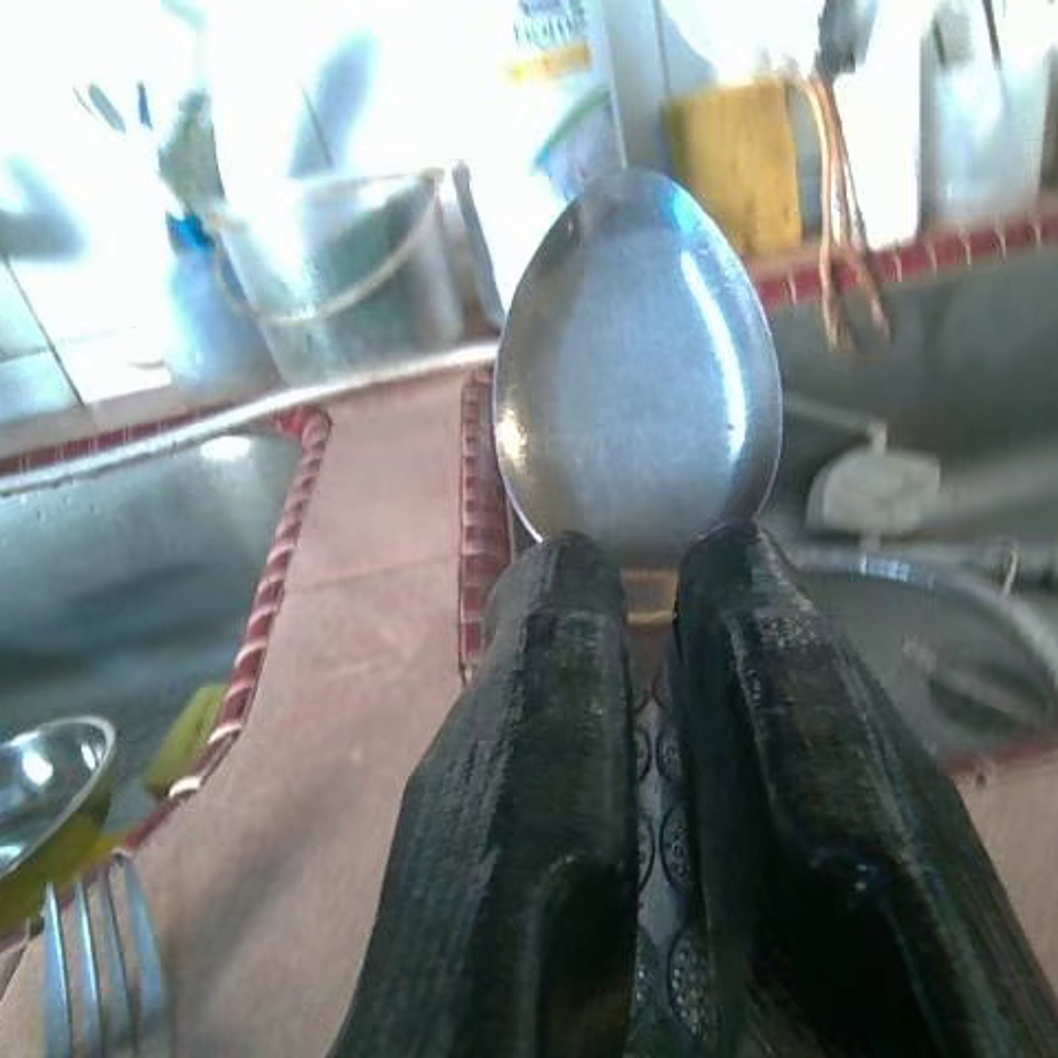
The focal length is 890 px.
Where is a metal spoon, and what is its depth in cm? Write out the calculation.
Position in the image: (633, 366)
Endpoints: (497, 369), (776, 369)
Span in the image = 776 - 497 = 279 px
Physical span ≈ 3.7 cm
Depth = focal length · physical span / span in the image = 890 · 3.7 / 279 = 11.8 cm
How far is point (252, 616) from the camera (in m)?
0.291
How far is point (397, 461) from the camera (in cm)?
36.4
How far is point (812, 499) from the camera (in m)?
0.488
